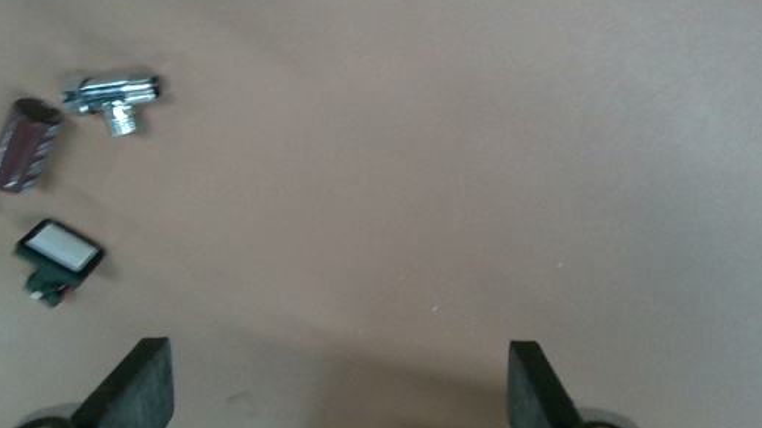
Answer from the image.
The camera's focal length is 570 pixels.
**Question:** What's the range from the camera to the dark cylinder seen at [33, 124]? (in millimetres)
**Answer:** 365 millimetres

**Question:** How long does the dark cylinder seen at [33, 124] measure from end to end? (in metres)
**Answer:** 0.066 metres

